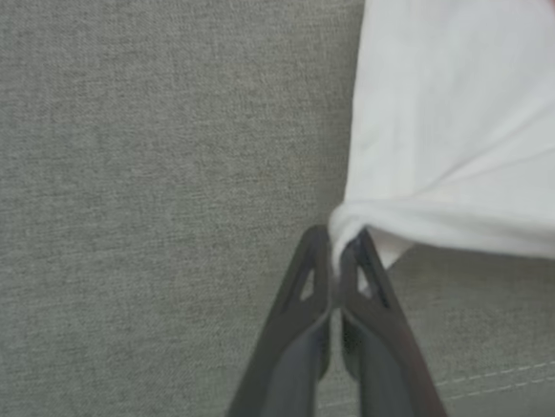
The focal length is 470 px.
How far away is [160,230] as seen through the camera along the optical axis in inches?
5.97

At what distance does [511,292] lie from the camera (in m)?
0.155

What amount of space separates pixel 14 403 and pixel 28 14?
4.92 inches

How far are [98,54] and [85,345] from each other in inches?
3.72

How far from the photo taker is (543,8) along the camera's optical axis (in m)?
0.163

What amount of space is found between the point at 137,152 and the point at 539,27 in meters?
0.149

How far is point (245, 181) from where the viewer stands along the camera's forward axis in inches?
6.09

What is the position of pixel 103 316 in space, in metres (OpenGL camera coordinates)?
(-0.053, -0.033, -0.148)

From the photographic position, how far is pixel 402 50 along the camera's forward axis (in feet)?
0.508

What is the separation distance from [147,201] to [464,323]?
0.113 meters

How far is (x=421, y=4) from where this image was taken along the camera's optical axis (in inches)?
6.28

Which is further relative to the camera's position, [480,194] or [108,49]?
[108,49]

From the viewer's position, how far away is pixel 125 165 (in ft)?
0.505

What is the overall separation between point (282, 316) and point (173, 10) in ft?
0.413

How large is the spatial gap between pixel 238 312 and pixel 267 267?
17 mm

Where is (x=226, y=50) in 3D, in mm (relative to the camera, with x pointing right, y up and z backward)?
(-17, 54, -161)

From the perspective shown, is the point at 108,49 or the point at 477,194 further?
the point at 108,49

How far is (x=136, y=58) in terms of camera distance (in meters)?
0.160

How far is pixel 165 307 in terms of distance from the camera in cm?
14.9

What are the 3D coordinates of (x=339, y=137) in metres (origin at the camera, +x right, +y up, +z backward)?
(0.021, 0.024, -0.158)
